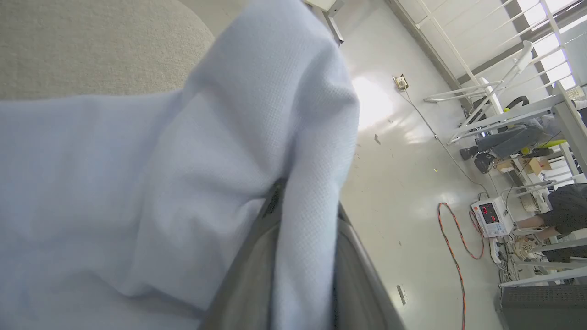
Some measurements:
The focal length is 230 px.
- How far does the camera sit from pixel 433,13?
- 2.33 m
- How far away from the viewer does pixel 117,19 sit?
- 0.20 m
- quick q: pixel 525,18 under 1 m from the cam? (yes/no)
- no
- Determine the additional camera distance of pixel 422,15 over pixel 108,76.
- 2.21 m
